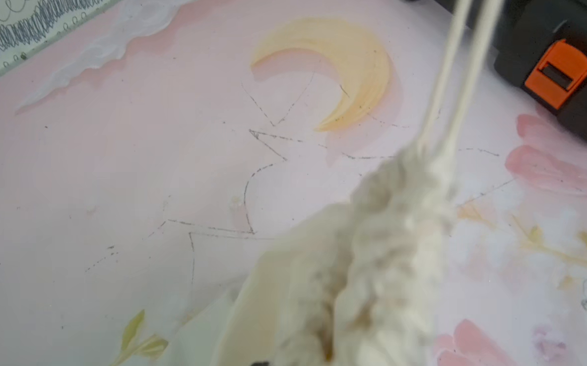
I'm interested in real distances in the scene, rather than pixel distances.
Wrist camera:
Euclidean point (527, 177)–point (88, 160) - 415 mm
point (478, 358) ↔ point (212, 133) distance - 293 mm
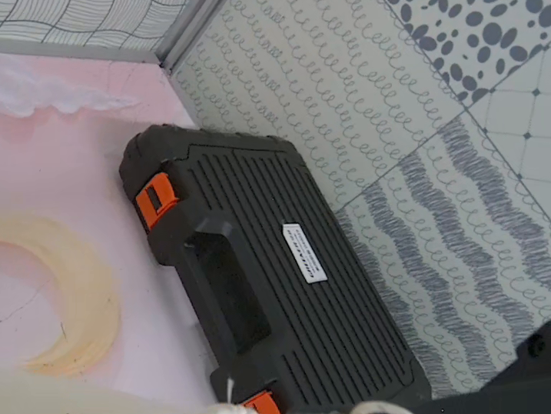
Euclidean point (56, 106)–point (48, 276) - 212 mm
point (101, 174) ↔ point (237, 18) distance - 343 mm
